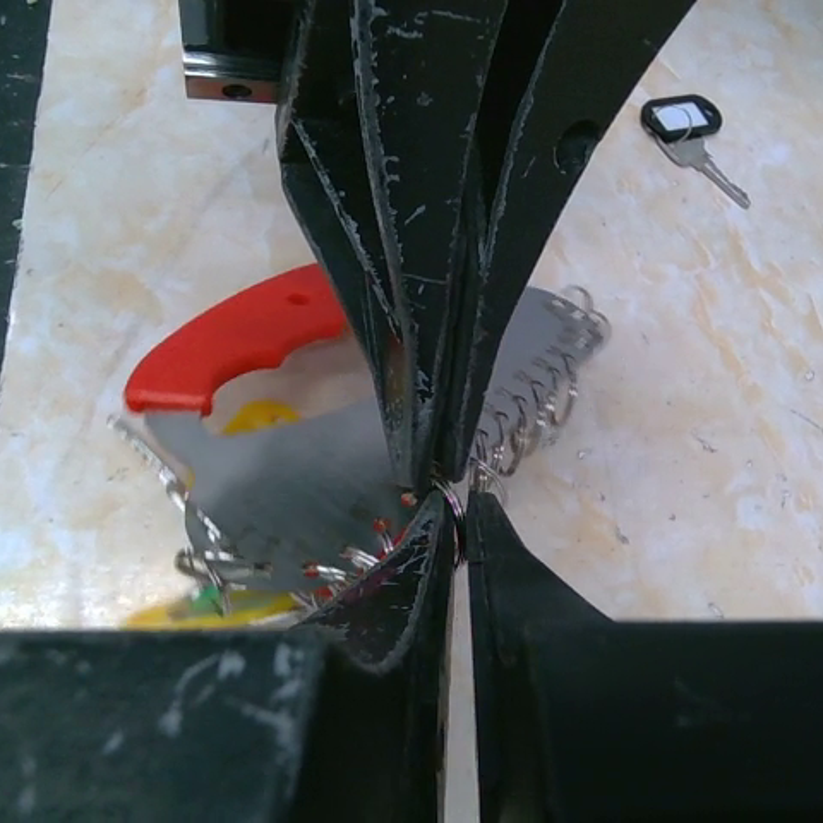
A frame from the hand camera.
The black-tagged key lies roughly 9.6 inches from the fingertips.
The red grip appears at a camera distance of 7.7 inches.
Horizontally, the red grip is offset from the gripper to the left.
